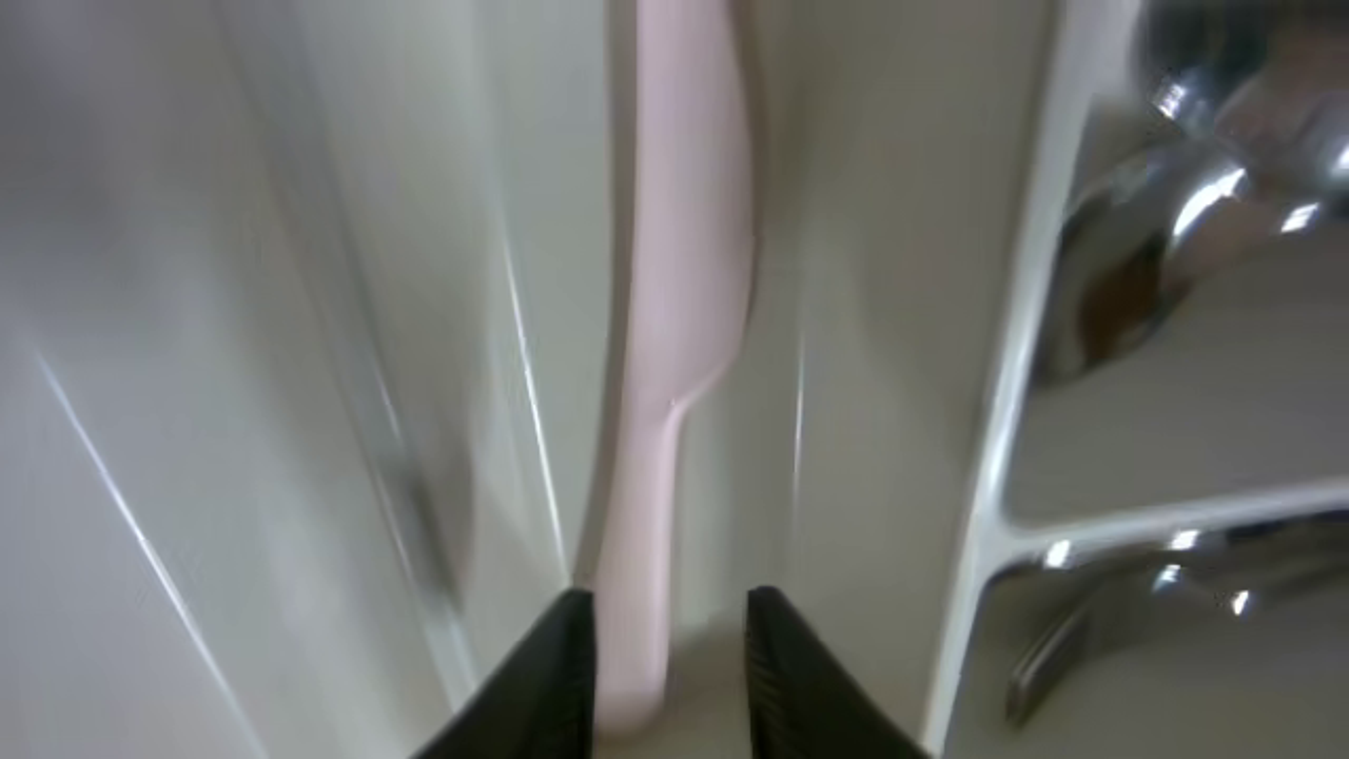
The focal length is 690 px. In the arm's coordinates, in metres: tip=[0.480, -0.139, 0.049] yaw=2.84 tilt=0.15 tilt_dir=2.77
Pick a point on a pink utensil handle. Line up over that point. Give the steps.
Pink utensil handle: at (686, 251)
Spot straight below the gripper: (634, 429)
Error right in the image ≈ 0.010 m
Error up in the image ≈ 0.038 m
Image right, in the arm's axes = (cos(yaw), sin(yaw)) = (cos(2.84), sin(2.84)) = (-0.955, 0.297)
Image up, in the arm's axes = (-sin(yaw), cos(yaw)) = (-0.297, -0.955)
Move = error right * image right + error up * image up = 0.010 * (-0.955, 0.297) + 0.038 * (-0.297, -0.955) = (-0.021, -0.033) m
New position = tip + move = (0.480, -0.139) + (-0.021, -0.033) = (0.459, -0.172) m
Distance to move = sqrt((-0.021)^2 + (-0.033)^2) = 0.039 m
Lined up already (within 0.02 m)? 0.039 >= 0.02, so no
